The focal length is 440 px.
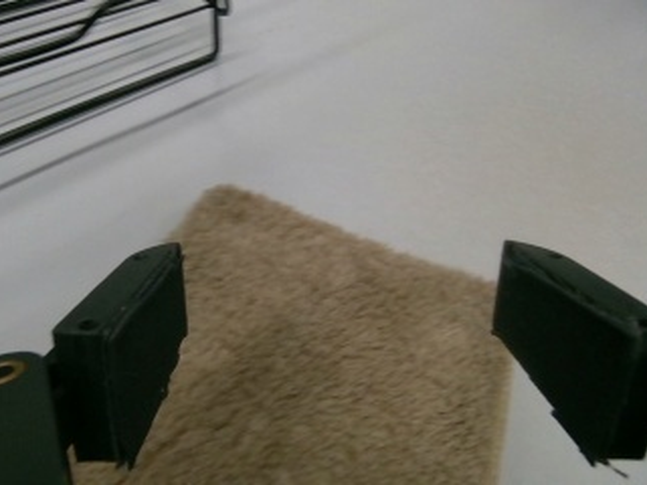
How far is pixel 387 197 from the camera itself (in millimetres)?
205

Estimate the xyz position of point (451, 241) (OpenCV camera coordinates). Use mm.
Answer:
(56, 0, 195)

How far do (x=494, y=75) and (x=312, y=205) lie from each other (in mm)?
155

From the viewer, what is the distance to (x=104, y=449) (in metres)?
0.064

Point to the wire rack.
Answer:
(19,61)

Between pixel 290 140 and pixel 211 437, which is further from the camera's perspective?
pixel 290 140

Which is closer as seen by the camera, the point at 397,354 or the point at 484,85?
the point at 397,354

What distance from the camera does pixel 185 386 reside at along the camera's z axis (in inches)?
5.22

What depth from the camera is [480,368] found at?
0.151 meters

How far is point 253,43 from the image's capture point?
26.1 cm

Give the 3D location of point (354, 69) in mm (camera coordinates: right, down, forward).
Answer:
(18, -101, 257)

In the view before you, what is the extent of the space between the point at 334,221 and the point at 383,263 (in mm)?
33

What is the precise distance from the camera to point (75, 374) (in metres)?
0.062

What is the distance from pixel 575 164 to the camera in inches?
9.18

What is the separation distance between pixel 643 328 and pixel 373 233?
129 mm

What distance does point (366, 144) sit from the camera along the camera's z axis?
0.733 feet

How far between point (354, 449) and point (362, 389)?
18 mm

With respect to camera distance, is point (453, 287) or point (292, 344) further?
point (453, 287)
